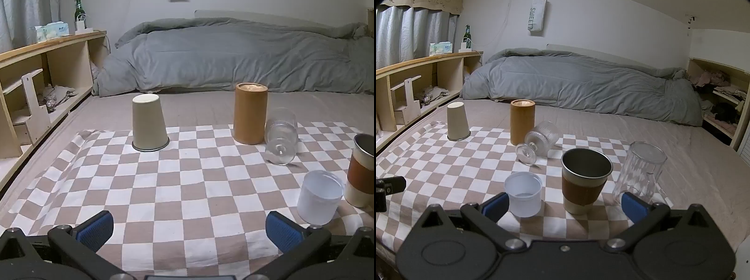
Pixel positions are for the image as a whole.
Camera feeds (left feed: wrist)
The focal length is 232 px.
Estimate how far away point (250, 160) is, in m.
0.438
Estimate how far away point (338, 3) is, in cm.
114.6
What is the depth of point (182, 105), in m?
0.938
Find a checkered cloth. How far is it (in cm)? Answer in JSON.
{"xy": [158, 199], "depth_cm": 35.9}
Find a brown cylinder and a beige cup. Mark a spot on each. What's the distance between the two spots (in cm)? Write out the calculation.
Brown cylinder: at (251, 113), depth ≈ 45.6 cm
Beige cup: at (148, 125), depth ≈ 46.6 cm
Difference across the image ≈ 21.0 cm
Depth difference = 46.6 − 45.6 = 1.0 cm
Distance = √(difference across the image² + depth difference²) = √(21.0² + 1.0²) = 21.0 cm
